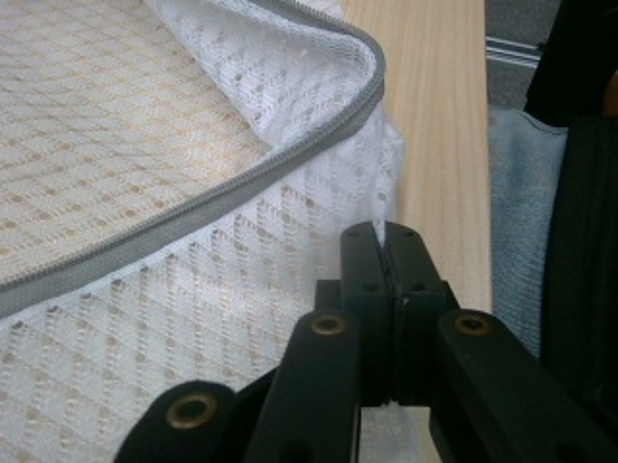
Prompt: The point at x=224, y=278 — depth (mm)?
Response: Approximately 107 mm.

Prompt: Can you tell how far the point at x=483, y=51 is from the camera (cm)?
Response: Approximately 16.0 cm.

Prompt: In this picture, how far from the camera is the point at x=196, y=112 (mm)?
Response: Approximately 168 mm.

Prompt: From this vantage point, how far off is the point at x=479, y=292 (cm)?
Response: Approximately 11.9 cm.

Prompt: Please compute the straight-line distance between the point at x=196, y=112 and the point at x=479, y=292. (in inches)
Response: Approximately 4.9 in.

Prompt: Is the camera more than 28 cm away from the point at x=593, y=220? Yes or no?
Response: No.

